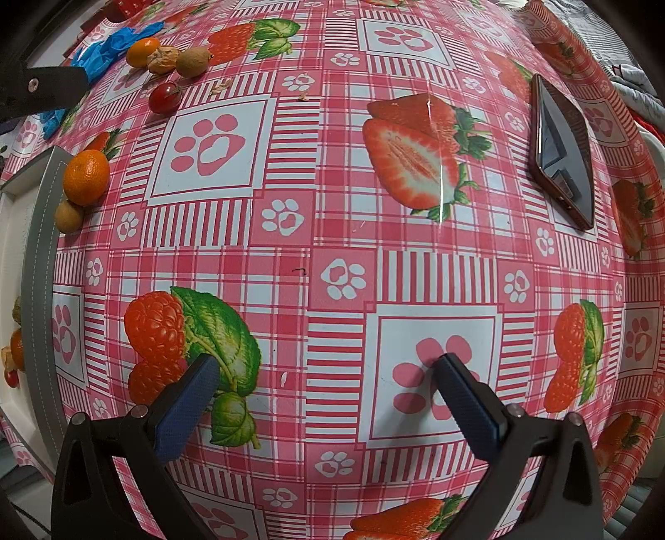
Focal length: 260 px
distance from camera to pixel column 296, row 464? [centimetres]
10.6 centimetres.

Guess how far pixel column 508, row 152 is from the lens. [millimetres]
Maybe 118 millimetres.

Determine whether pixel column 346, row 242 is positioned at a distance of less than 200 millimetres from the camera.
yes

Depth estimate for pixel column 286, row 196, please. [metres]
About 0.115 metres.

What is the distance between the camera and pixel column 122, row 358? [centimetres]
10.9 centimetres.

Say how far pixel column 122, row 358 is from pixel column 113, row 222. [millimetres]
Roughly 84 millimetres in a straight line.

